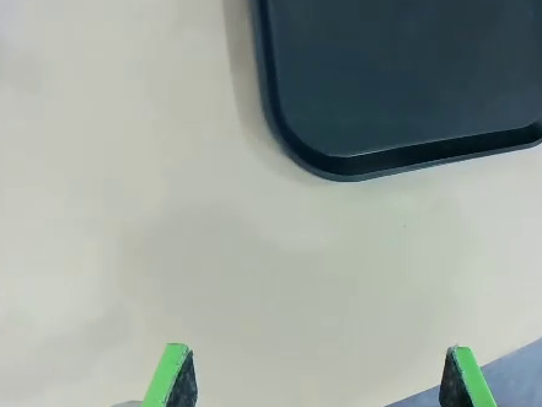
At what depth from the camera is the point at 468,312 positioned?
376 millimetres

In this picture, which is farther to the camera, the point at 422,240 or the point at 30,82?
the point at 422,240

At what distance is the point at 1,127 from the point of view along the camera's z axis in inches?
9.23

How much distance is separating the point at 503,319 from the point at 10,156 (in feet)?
1.460

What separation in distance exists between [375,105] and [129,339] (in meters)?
0.237

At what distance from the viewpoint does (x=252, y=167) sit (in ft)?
0.930

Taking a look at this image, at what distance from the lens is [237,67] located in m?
0.261

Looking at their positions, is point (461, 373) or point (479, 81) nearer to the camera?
point (461, 373)

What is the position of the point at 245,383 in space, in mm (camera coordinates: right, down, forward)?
(-23, 144, 338)

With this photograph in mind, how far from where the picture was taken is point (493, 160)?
327mm

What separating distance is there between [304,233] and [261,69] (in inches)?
4.60

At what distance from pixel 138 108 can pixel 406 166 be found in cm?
17.7

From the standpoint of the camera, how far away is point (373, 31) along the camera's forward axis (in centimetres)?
26.7

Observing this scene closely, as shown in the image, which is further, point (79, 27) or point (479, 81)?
point (479, 81)

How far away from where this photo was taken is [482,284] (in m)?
0.368

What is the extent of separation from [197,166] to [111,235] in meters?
0.071

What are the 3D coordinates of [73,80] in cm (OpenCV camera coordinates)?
(-11.7, -7.3, 23.8)

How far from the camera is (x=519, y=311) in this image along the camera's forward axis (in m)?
0.396

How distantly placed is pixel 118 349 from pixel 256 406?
0.420ft

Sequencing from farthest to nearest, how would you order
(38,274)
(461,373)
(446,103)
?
(446,103) > (38,274) > (461,373)

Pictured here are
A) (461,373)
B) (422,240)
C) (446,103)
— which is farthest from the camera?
(422,240)

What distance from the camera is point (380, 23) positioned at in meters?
0.266

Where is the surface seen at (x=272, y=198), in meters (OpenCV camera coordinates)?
(0.001, -0.003, 0.294)
